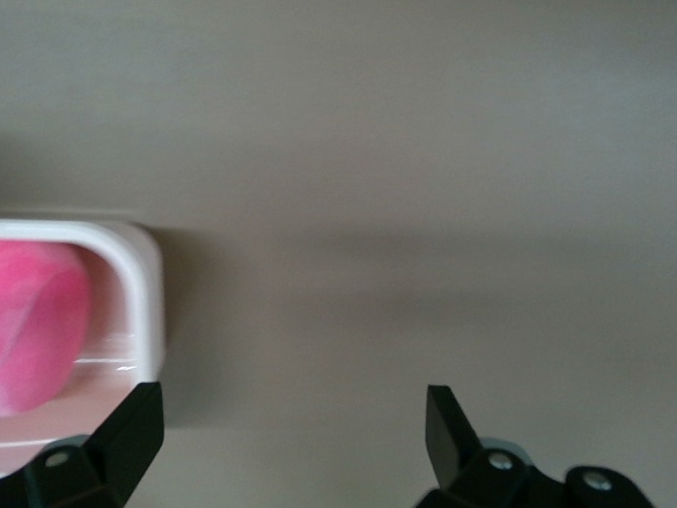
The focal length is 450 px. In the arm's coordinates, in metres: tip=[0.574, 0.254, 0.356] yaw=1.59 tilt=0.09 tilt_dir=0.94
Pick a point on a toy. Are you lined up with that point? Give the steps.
Toy: pixel (20, 323)
Where the gripper would land: (293, 231)
Gap right in the picture ≈ -0.258 m
Gap up in the picture ≈ -0.065 m
Picture right, in the arm's axes = (cos(yaw), sin(yaw)) = (cos(1.59), sin(1.59)) = (-0.019, 1.000)
Picture up, in the arm's axes = (-sin(yaw), cos(yaw)) = (-1.000, -0.019)
Move = gap right × picture right + gap up × picture up = -0.258 × (-0.019, 1.000) + (-0.065) × (-1.000, -0.019) = (0.070, -0.257) m
New position = tip + move = (0.574, 0.254) + (0.070, -0.257) = (0.644, -0.003) m
Length of the move = √(0.070² + (-0.257)²) = 0.266 m
Lined up (within 0.02 m)? 0.266 ≥ 0.02, so no
